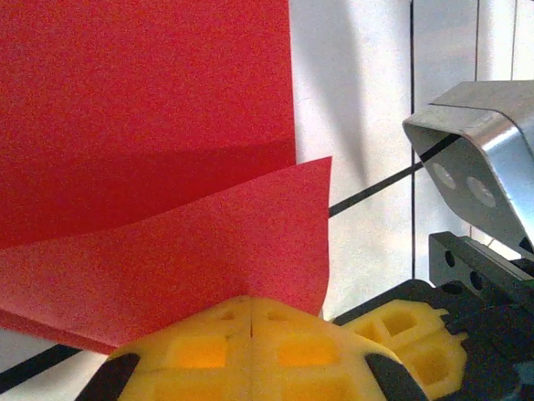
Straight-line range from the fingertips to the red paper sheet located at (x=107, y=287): 38 millimetres.
